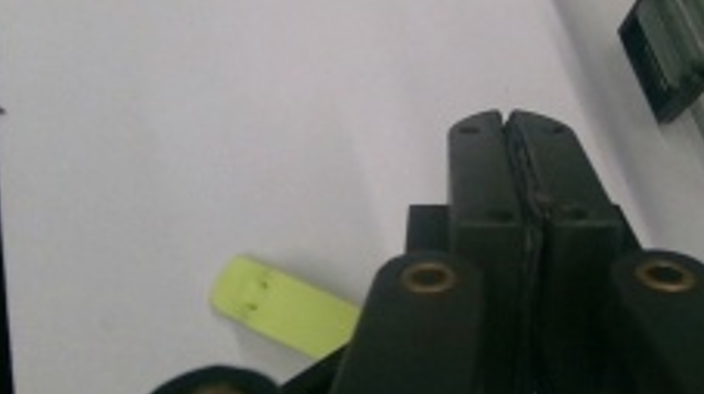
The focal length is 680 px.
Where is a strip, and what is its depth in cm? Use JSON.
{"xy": [277, 305], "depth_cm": 14.5}
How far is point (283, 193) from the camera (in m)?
0.161
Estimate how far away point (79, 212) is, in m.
0.160
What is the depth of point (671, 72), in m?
0.146
